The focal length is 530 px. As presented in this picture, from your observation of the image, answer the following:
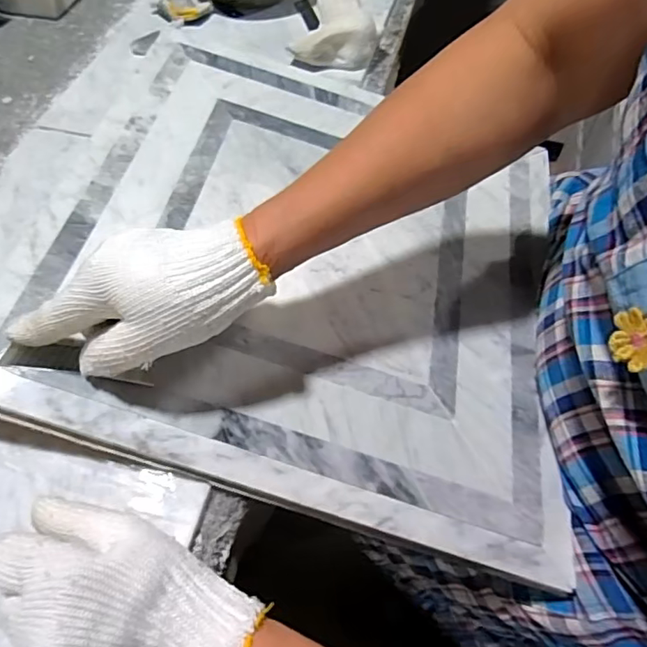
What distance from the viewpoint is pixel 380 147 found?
0.965 ft

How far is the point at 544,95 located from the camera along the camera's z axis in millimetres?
300

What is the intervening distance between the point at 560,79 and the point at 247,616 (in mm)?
319

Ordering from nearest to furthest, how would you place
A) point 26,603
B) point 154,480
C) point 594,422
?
point 26,603 < point 154,480 < point 594,422

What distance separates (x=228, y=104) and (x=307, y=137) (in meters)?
0.079

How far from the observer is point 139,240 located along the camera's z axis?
0.934ft

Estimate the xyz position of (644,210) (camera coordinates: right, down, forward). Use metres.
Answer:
(0.127, -0.047, 0.233)

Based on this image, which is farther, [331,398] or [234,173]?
[234,173]

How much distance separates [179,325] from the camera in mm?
268

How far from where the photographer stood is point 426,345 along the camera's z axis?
15.62 inches

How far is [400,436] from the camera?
14.08 inches

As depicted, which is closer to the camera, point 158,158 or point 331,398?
point 331,398

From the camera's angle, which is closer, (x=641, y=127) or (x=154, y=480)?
(x=641, y=127)

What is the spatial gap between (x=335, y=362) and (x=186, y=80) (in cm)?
30.1

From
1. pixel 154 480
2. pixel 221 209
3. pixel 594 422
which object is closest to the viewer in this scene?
pixel 154 480

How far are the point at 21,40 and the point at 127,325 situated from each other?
1.893ft

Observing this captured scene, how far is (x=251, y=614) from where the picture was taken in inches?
9.95

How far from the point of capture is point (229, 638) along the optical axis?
24.2 centimetres

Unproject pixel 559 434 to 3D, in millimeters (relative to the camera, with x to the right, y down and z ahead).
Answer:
(145, 68, 365)

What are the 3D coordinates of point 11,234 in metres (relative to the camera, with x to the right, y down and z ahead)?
(-0.269, -0.077, 0.415)

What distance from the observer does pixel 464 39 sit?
1.015 feet

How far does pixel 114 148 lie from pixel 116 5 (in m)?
0.399

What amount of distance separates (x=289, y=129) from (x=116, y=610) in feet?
1.293
